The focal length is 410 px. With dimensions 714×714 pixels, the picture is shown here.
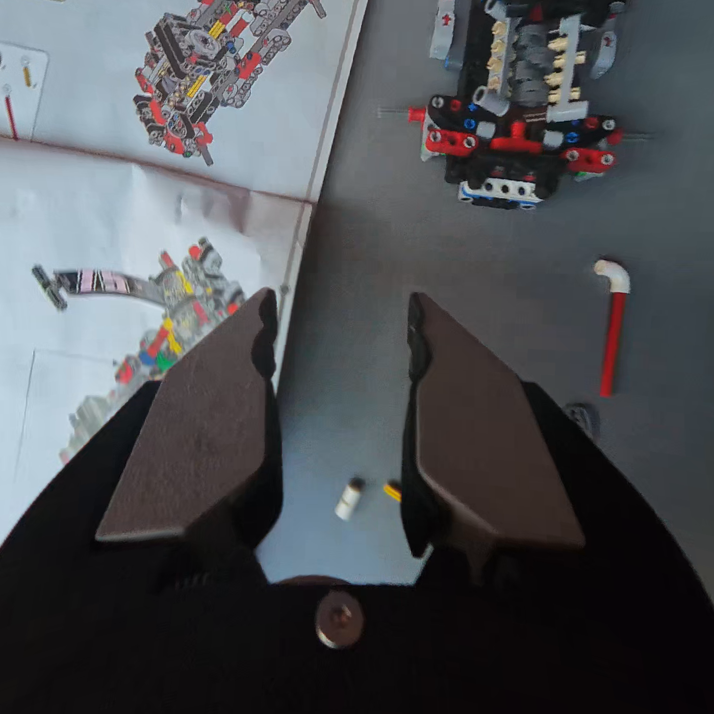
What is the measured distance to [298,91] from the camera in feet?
0.678

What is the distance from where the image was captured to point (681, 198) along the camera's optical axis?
0.220 m

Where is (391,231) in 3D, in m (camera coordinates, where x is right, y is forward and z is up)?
(0.018, 0.217, 0.069)

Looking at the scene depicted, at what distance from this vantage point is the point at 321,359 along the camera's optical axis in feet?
0.726

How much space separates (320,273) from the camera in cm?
21.8

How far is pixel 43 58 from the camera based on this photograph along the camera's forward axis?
0.650 feet

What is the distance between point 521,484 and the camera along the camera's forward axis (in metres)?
0.073

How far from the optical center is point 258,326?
0.109 metres

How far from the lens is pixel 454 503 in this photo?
6.9cm

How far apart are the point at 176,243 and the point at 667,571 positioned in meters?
0.205

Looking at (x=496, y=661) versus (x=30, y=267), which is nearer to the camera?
(x=496, y=661)

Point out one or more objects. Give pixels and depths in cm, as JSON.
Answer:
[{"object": "grey table", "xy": [359, 245], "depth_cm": 21.7}, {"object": "brick-built car chassis", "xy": [532, 55], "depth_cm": 18.0}, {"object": "small white pin", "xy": [348, 497], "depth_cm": 22.0}, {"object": "open instruction booklet", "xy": [82, 65], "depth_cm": 19.9}, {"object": "white elbow", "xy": [618, 278], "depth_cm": 21.5}]

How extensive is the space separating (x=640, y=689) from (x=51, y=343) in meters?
0.244

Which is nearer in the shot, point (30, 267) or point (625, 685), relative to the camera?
point (625, 685)

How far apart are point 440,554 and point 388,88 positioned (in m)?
0.228

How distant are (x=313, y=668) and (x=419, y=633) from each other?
13 millimetres

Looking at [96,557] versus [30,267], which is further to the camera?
[30,267]

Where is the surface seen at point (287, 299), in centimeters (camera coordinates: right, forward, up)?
(-3.3, 19.1, 2.8)
